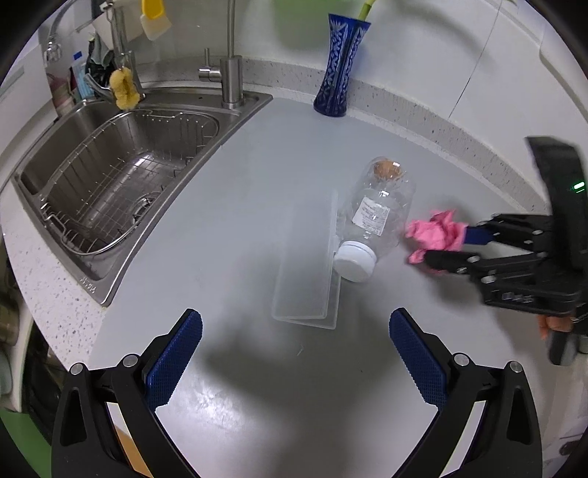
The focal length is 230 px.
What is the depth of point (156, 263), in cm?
17.9
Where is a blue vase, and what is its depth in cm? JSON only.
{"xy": [329, 95], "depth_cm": 28.9}
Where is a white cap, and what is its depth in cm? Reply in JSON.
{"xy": [354, 261], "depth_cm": 15.6}
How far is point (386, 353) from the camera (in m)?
0.166
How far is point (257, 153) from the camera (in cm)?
25.7
